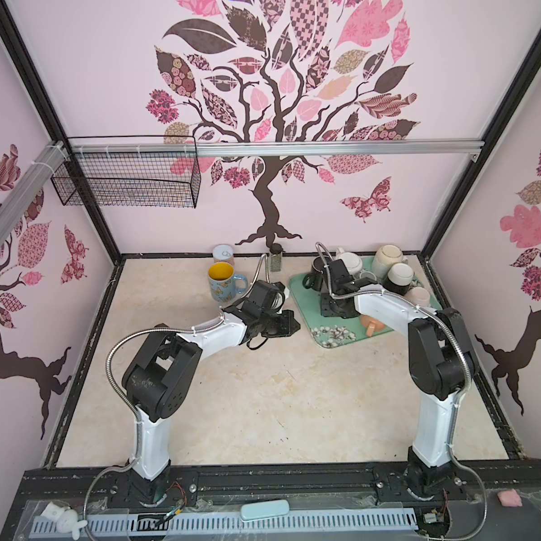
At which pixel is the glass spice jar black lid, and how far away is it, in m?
(276, 249), 1.129 m
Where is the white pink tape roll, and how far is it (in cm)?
(222, 253), 115.9 cm
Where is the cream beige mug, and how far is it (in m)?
(387, 255), 1.106 m
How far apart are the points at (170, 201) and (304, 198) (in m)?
0.457
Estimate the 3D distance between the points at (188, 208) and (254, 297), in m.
0.332
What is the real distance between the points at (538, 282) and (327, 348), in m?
0.544
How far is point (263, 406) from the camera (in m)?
0.876
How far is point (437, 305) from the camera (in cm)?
107.8
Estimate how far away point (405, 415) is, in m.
0.863
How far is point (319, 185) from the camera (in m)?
1.072
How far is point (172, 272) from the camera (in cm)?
118.3
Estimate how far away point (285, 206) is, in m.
1.140
